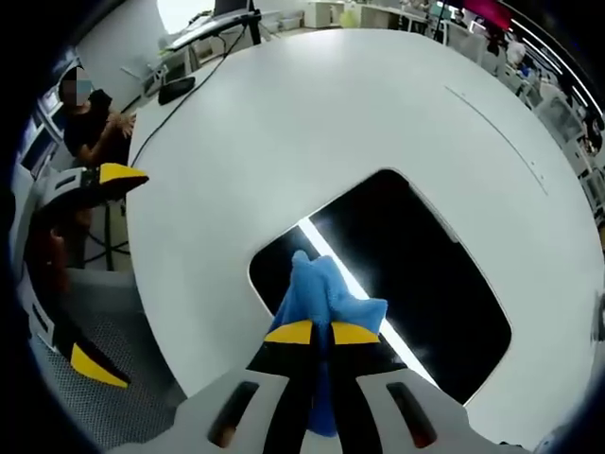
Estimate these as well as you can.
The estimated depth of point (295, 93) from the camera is 0.233 m.
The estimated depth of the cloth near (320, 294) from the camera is 0.113 m.
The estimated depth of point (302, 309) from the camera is 0.112 m.
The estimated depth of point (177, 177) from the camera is 0.190 m.
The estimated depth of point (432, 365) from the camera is 0.109 m.
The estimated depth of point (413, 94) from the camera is 0.233 m.
